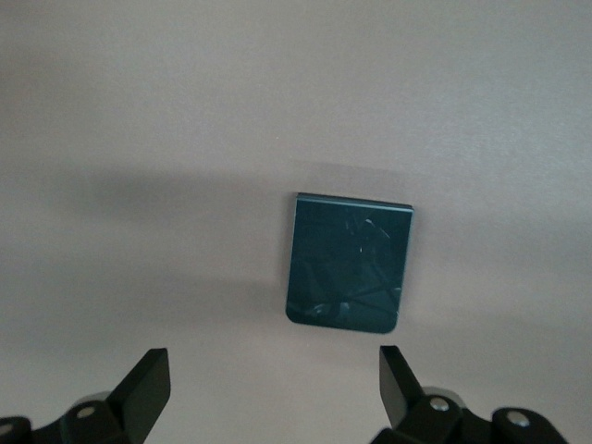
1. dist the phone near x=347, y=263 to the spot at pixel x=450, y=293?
72 mm
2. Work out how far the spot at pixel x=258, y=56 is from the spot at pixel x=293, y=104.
37 mm
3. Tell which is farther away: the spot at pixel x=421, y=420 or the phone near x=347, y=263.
the phone near x=347, y=263
